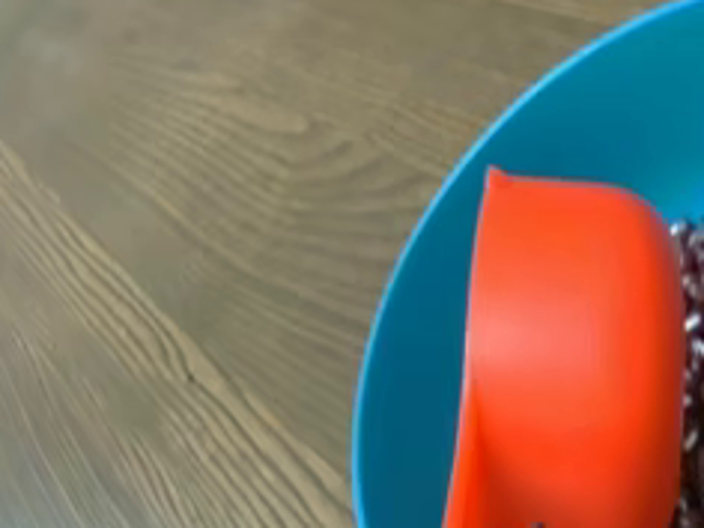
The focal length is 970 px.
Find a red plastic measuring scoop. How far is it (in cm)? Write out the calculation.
Location: (565, 472)
Opposite edges: (463, 394), (677, 419)
Span in the image = sqrt((677 - 463)^2 + (419 - 394)^2) = 215 px
True span ≈ 3.0 cm
Depth = focal length * true span / span in the image = 970 * 3.0 / 215 = 13.5 cm
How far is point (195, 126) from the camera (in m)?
0.562
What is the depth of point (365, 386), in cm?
23.0
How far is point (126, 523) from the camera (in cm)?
43.2
